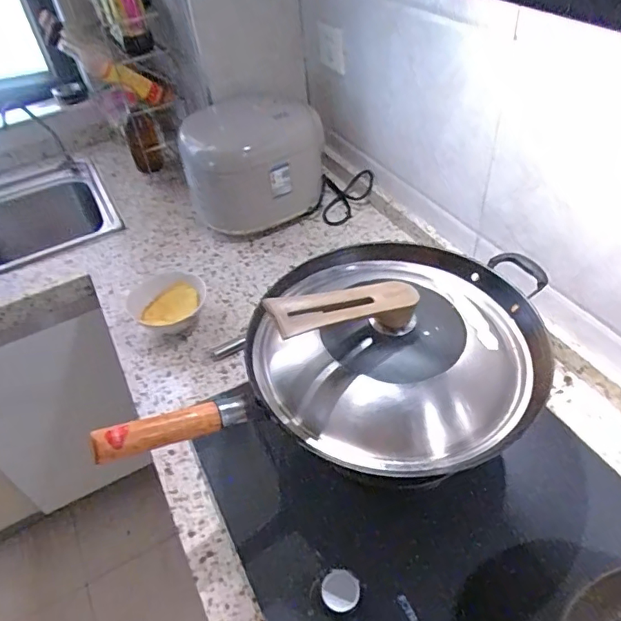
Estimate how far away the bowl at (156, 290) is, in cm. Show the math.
Opposite edges: (126, 301), (206, 293)
Physical span ~ 14.2 cm
Span in pixels = sqrt((206 - 126)**2 + (301 - 293)**2) = 80 px
Focal length ~ 510 px
Depth = focal length * physical span / span in pixels = 510 * 14.2 / 80 = 90.5 cm
